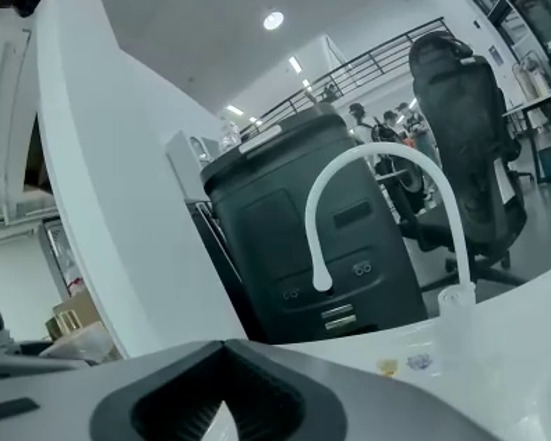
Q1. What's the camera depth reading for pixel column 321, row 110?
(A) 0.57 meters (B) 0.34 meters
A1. (A) 0.57 meters

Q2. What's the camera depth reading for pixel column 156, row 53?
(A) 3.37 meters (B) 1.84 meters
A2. (A) 3.37 meters

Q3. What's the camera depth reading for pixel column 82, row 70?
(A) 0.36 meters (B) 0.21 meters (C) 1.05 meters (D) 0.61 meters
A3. (A) 0.36 meters

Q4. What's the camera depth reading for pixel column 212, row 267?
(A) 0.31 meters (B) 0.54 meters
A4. (B) 0.54 meters

